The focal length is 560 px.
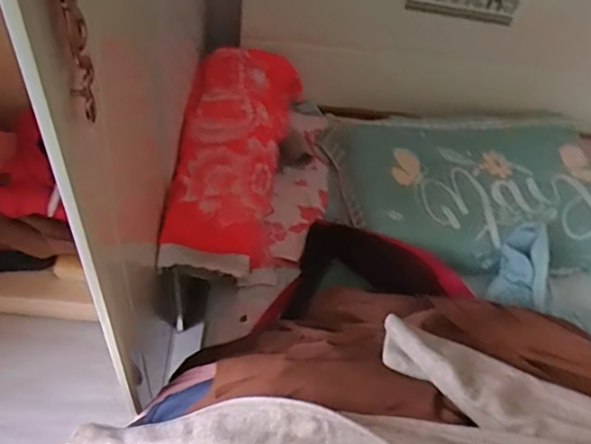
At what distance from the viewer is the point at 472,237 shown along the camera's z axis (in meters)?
1.21

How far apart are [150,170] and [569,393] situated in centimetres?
86.6

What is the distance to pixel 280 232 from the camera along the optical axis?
125.5 cm

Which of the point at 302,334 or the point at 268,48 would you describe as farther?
the point at 268,48

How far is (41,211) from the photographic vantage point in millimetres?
1308

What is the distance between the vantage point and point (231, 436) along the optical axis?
736 millimetres

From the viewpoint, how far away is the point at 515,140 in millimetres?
1292

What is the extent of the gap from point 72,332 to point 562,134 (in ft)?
4.42

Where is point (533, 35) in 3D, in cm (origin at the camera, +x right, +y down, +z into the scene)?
(61.9, -48.4, 148.2)

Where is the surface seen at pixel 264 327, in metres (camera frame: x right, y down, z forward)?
(-0.059, 0.198, 1.055)

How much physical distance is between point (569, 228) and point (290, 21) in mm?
762

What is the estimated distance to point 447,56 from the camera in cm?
144.6

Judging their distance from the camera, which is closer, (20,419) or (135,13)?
(135,13)

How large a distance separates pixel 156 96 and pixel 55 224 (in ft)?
1.69

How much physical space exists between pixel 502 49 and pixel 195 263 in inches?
39.79

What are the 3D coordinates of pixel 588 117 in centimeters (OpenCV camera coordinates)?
(84.4, -30.0, 164.8)

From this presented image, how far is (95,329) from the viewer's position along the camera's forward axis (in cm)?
153.9

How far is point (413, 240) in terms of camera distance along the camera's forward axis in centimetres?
122.0

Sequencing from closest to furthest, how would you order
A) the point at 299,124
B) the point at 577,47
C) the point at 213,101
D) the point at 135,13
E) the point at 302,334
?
the point at 135,13 < the point at 302,334 < the point at 213,101 < the point at 299,124 < the point at 577,47

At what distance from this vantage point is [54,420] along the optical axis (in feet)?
4.09

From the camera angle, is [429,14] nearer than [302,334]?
No

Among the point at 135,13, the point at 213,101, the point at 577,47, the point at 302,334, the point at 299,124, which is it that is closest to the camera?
the point at 135,13

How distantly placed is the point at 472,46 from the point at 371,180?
1.677ft
